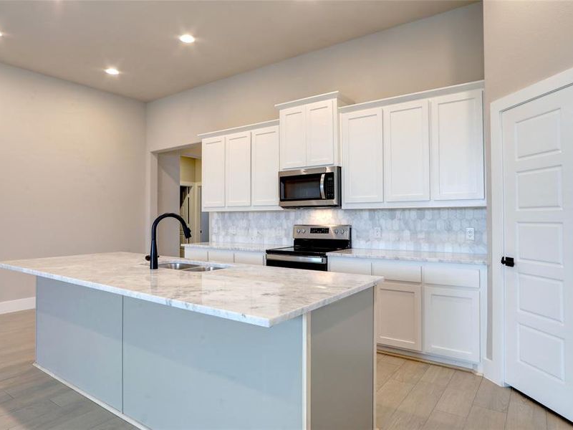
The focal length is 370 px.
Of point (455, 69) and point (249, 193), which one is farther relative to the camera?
point (249, 193)

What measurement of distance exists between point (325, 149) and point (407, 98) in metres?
0.91

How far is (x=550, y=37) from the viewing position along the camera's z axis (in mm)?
2330

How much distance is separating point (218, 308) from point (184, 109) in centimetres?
504

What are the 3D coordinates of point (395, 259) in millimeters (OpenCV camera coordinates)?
(918, 373, 3149)

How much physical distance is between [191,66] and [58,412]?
158 inches

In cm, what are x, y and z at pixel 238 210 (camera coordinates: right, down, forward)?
(-62, -6, 477)

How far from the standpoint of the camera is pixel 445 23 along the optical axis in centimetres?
355

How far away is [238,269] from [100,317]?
928mm

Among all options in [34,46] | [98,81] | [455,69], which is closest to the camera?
[455,69]

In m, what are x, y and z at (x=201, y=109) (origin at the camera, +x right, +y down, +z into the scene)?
(-1.27, -1.58, 5.57)

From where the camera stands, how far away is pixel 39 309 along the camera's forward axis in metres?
3.00

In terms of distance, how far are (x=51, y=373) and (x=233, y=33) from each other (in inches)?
139

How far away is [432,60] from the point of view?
363cm

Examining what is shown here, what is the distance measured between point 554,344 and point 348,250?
1.81 meters

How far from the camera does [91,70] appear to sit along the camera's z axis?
4924 millimetres

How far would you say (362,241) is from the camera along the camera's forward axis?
396cm

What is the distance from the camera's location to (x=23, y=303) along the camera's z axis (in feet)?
15.9

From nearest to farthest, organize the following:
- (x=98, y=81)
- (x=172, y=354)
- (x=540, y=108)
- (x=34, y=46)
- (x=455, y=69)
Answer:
(x=172, y=354) → (x=540, y=108) → (x=455, y=69) → (x=34, y=46) → (x=98, y=81)

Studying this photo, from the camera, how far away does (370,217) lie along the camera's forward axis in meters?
3.92

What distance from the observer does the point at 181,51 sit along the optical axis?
14.3ft

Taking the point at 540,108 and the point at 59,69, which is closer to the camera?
the point at 540,108

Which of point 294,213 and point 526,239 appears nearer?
point 526,239
